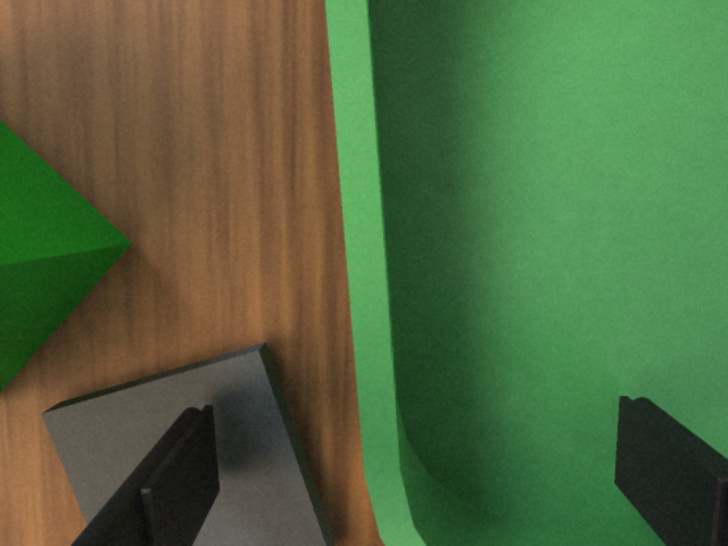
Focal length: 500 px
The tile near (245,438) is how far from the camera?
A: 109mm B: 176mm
A

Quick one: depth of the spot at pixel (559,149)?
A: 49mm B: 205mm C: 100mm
C

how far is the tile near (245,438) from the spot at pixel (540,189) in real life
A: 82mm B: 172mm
A

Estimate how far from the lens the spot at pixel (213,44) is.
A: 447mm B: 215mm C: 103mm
C

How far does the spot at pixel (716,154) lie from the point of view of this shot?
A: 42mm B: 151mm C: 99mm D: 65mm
C

